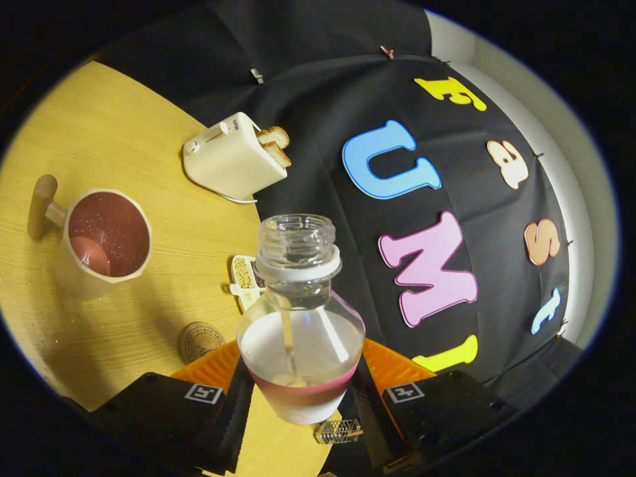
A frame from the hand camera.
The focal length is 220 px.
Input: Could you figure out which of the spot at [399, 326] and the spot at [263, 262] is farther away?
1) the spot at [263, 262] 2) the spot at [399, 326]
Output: 2
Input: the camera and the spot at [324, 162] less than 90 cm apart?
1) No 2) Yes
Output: 2
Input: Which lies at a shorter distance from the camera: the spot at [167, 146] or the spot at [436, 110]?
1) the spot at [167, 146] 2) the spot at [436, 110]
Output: 1
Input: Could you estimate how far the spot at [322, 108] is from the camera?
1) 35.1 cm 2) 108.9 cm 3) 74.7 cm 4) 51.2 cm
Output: 3
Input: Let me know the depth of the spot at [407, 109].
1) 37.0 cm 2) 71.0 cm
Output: 2
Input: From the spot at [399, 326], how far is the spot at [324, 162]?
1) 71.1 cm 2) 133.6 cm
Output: 1
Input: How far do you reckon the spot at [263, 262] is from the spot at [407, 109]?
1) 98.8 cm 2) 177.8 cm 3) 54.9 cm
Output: 1
